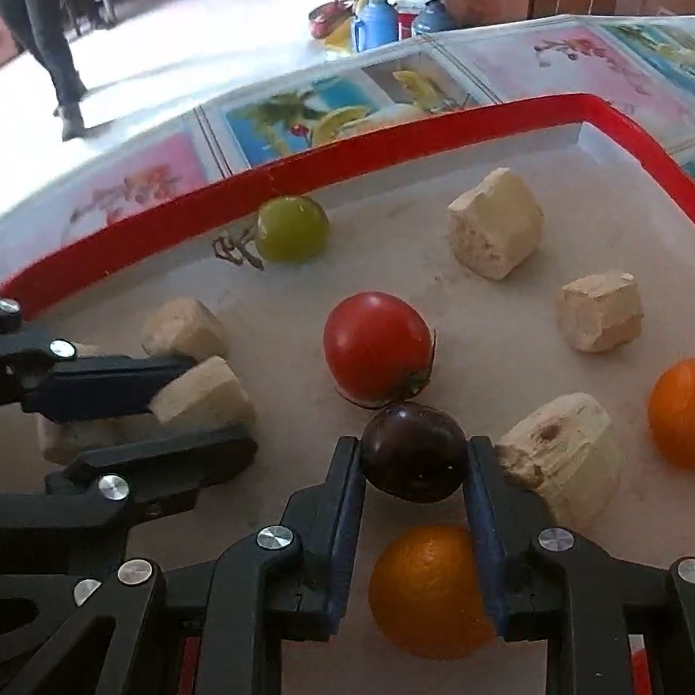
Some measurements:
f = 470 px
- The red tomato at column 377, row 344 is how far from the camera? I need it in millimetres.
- Depth: 124 millimetres.
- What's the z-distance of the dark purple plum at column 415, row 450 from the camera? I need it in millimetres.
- Depth: 106 millimetres.
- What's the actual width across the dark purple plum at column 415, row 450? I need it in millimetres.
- Something like 26 millimetres.
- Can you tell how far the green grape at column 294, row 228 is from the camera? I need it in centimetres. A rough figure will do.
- The green grape at column 294, row 228 sits about 15 centimetres away.
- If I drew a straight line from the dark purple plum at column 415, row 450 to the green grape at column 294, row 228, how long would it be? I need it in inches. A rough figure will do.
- Around 4 inches, point to point.
